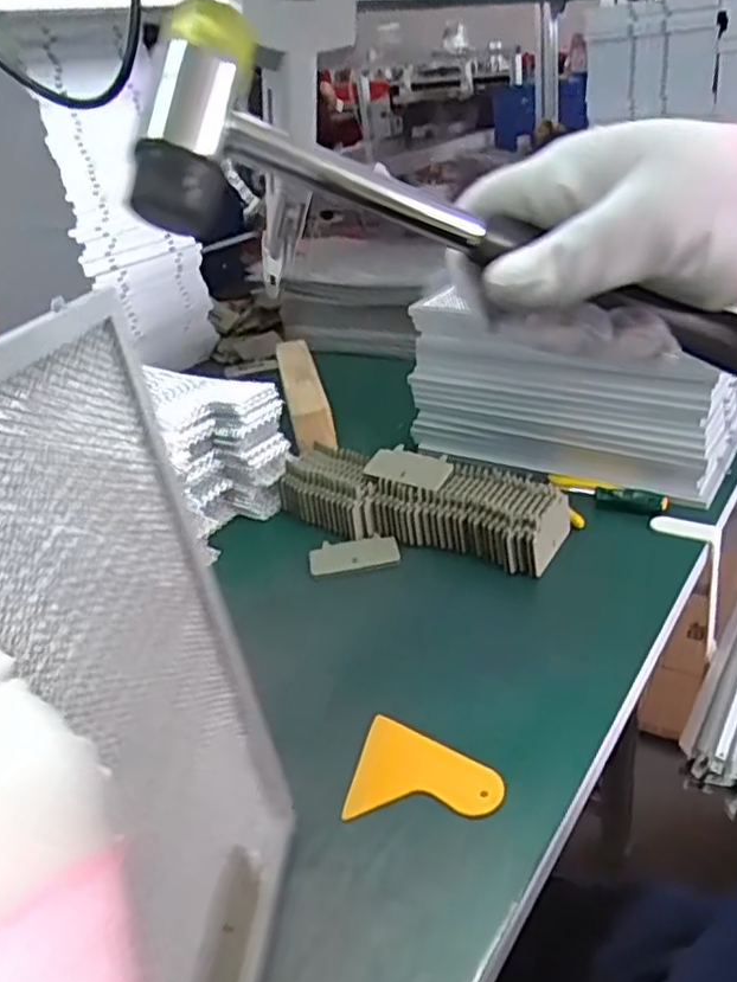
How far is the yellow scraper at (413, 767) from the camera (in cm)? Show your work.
Endpoints: (347, 791), (506, 790)
Actual span: about 10.6 cm
Span in the image = sqrt((506 - 347)^2 + (791 - 790)^2) = 159 px
Focal length: about 770 px
Distance = focal length * actual span / span in the image = 770 * 10.6 / 159 = 51.3 cm
